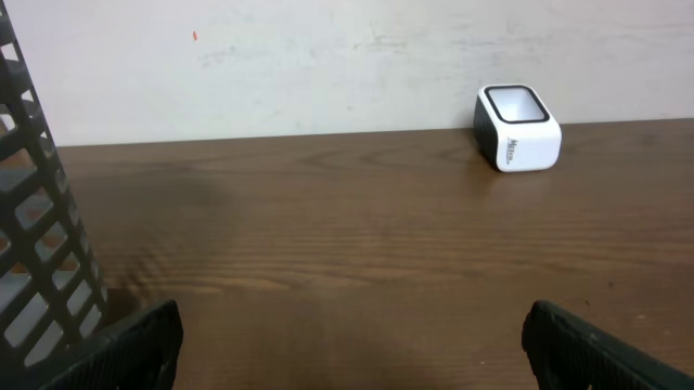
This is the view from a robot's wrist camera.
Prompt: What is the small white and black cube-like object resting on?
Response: It is resting on the brown wood-grain surface.

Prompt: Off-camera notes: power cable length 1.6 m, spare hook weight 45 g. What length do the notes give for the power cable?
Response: 1.6 m

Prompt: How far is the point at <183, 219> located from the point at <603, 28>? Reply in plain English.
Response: Somewhere around 26.4 inches.

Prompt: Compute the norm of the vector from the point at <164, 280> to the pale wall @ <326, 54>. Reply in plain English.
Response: Straight line: 15.3 inches.

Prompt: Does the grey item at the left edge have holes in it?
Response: Yes, it has a lattice pattern full of holes.

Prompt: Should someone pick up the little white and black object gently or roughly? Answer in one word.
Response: Gently

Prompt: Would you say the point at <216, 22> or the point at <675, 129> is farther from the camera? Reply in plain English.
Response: Probably the point at <675, 129>.

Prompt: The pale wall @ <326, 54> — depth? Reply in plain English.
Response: I'd estimate 21.2 inches.

